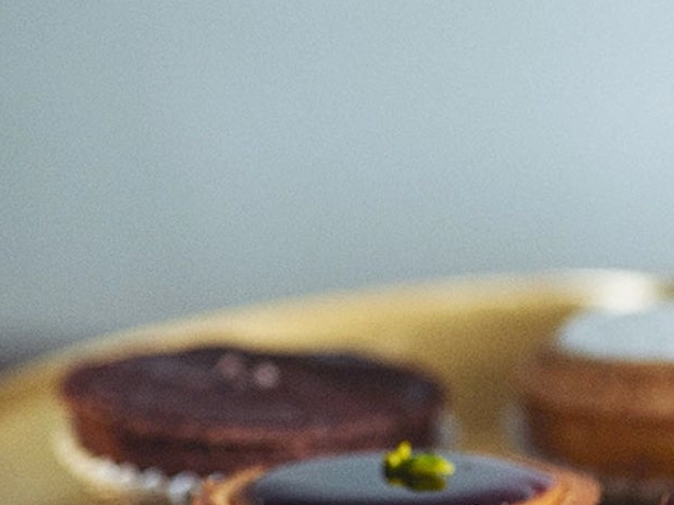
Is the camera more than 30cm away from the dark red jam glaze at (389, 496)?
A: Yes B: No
A
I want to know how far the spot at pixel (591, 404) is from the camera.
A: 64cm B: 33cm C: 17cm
A
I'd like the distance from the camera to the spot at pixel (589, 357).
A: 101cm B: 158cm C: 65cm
C
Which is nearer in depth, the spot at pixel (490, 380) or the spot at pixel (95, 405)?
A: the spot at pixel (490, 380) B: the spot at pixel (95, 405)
B
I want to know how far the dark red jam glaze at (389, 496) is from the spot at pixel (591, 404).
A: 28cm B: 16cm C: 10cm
C
